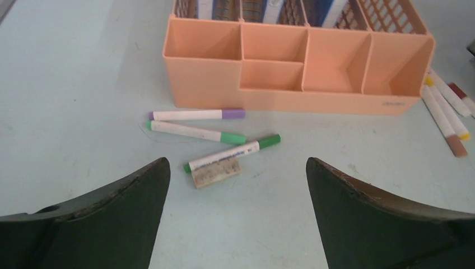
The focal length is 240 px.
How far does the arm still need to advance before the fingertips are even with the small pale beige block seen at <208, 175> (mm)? Looks like 56 mm.
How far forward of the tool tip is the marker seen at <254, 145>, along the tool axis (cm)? 9.5 cm more.
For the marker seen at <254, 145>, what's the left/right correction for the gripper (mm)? 21 mm right, more or less.
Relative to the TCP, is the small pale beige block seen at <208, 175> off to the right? No.
